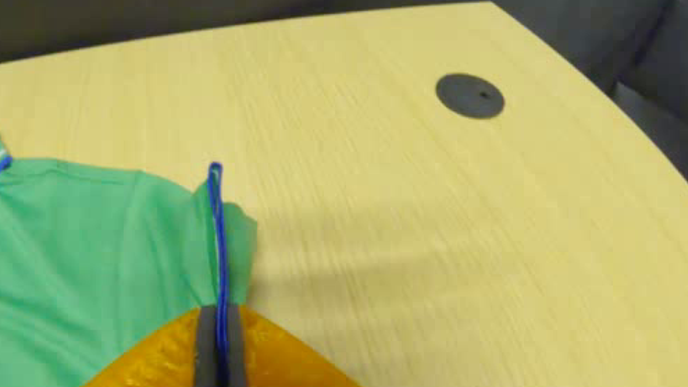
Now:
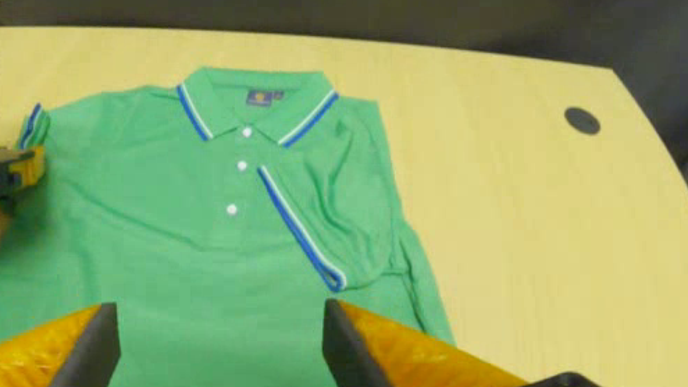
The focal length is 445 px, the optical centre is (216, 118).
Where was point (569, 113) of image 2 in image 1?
[443, 87]
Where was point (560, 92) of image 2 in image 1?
[420, 55]
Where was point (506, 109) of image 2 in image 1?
[323, 108]
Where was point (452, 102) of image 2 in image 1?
[215, 120]
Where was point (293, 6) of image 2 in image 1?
out of view
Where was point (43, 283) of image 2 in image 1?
out of view
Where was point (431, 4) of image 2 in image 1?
out of view
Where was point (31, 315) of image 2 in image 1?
out of view
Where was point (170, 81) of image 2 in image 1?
out of view
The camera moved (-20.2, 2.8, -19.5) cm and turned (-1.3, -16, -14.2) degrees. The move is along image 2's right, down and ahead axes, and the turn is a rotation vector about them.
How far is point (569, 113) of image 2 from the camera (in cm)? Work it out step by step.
In image 1: (443, 87)
Lens distortion: too large to triangulate
Depth by eye: about 44.5 cm
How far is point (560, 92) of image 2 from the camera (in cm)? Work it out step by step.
In image 1: (420, 55)
Lens distortion: too large to triangulate
Depth by eye: about 47.9 cm
